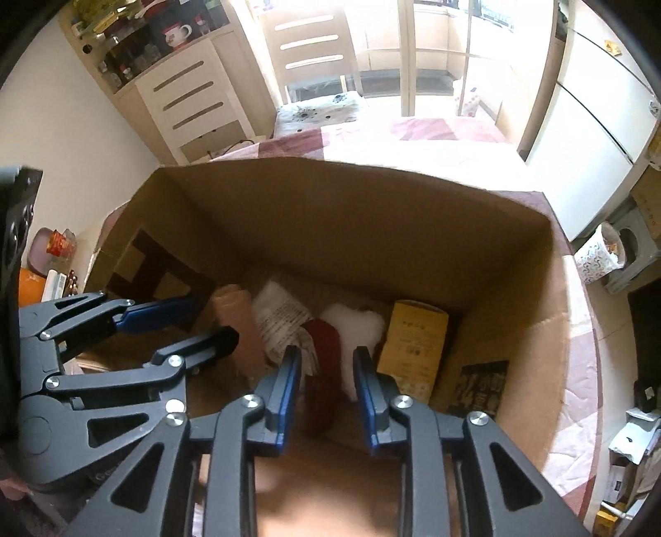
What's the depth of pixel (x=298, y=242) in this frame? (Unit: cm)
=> 17.6 centimeters.
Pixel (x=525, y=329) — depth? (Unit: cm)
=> 7.8 centimeters.
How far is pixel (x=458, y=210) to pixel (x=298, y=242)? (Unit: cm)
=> 11.4 centimeters.
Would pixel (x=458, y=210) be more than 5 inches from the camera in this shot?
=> No.
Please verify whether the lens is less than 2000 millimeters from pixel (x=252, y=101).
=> Yes.
